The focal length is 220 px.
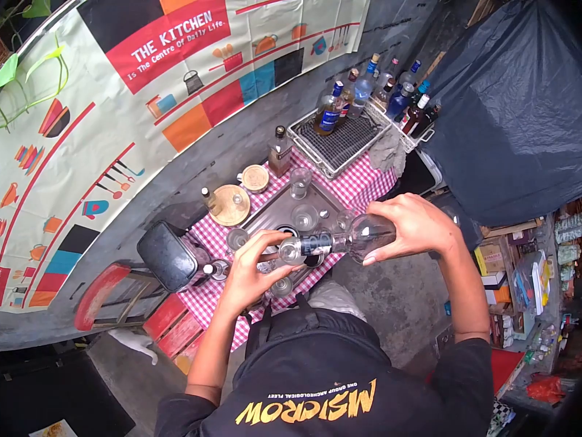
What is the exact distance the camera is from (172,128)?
0.418 meters

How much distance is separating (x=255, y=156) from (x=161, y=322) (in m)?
1.007

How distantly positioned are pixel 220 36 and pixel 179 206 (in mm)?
581

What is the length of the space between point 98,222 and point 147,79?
386mm

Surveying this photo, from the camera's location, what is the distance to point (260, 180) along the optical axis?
0.816 meters

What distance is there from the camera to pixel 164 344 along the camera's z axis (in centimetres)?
94.7

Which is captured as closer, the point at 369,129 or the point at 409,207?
the point at 409,207

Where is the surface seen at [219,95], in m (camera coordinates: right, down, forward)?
(-0.164, -0.284, 0.443)

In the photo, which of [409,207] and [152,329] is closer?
[409,207]

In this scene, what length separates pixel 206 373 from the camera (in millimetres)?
340

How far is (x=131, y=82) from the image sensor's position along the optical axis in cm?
24.8

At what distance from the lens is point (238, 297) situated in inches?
13.64

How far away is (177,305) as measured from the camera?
1.008m

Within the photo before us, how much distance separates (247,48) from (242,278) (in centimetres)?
45.9

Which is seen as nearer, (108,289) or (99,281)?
(99,281)

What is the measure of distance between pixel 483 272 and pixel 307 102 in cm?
165.2

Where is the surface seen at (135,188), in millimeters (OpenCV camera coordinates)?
(-390, -74, 461)

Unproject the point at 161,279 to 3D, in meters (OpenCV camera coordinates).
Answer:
(-0.369, 0.180, 0.547)

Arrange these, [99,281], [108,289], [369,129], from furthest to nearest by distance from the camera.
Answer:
[369,129], [108,289], [99,281]

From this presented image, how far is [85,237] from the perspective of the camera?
409 mm

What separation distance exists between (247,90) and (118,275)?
2.528 ft

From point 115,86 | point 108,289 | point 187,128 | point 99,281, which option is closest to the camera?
point 115,86

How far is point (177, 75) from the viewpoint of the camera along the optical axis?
31.2 centimetres
